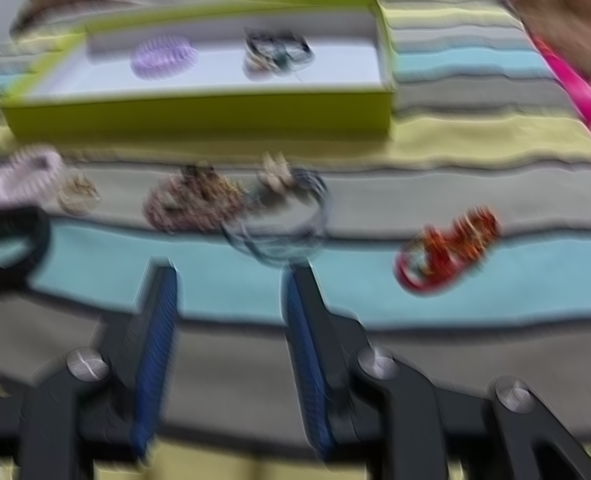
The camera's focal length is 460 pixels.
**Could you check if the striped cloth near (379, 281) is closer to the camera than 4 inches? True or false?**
false

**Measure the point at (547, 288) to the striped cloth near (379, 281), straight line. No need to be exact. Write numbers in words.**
three inches

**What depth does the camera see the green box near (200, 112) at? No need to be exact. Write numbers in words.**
ten inches

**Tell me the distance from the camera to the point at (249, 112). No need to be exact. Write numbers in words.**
ten inches

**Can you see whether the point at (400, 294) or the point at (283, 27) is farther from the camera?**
the point at (283, 27)

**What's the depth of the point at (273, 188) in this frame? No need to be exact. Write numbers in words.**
nine inches

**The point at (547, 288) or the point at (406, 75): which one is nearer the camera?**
the point at (547, 288)

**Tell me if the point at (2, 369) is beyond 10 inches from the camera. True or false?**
false

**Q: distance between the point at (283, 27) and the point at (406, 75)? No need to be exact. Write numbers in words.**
five inches

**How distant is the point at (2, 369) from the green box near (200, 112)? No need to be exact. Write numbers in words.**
seven inches

